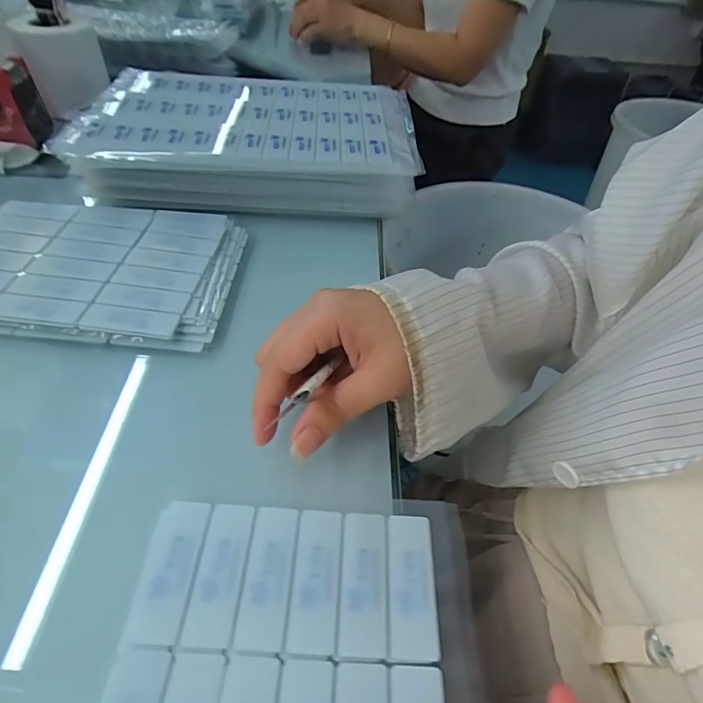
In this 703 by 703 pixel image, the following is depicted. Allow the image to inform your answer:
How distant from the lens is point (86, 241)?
0.336 metres

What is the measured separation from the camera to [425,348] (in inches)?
8.77

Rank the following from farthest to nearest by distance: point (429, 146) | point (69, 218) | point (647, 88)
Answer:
1. point (647, 88)
2. point (429, 146)
3. point (69, 218)

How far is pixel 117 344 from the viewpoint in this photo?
0.934 feet

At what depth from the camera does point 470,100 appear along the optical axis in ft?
2.829

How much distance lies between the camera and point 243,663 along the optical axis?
176 mm

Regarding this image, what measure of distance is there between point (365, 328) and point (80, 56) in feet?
1.783

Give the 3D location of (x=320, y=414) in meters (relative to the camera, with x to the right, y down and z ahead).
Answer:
(-0.016, 0.032, 0.220)

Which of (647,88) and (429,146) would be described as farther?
(647,88)

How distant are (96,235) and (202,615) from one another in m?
0.293

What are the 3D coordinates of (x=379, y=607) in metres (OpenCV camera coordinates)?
(0.013, 0.114, 0.192)

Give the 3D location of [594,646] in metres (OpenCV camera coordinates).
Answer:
(0.133, 0.162, 0.237)

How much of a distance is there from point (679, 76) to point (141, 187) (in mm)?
2457

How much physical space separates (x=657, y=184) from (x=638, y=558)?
0.202 meters

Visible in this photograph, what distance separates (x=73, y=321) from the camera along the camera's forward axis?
28.2 cm

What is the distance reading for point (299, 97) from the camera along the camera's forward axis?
44.8 cm

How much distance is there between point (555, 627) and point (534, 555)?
0.040 meters

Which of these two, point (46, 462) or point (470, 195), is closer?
point (470, 195)

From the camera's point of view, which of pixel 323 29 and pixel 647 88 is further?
pixel 647 88

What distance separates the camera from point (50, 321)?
281 mm

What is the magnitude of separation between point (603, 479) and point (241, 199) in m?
0.343

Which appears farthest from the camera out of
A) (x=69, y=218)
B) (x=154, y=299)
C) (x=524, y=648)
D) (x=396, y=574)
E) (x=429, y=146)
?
(x=429, y=146)

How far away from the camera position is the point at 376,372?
22.3 centimetres
